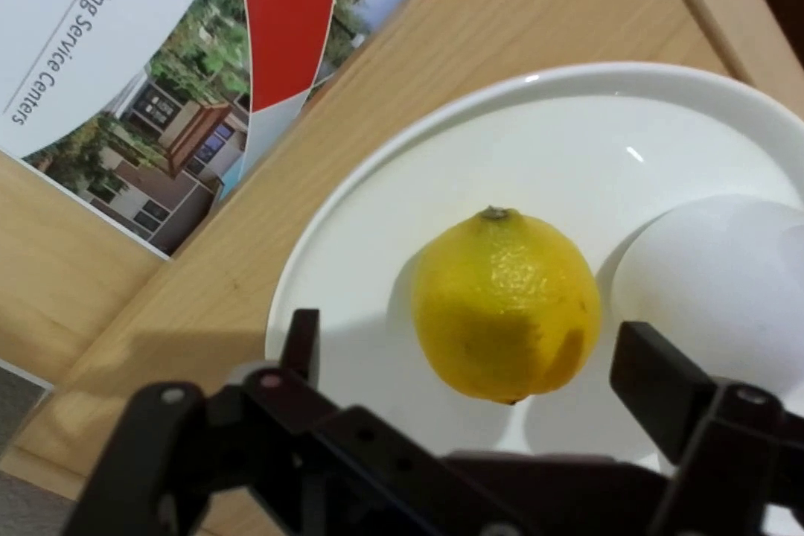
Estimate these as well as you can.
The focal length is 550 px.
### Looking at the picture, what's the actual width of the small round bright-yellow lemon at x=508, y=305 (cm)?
7

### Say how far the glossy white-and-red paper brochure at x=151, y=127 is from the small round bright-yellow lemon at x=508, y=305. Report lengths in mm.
169

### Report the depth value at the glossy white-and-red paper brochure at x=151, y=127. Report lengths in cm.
24

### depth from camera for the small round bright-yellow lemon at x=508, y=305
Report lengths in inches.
7

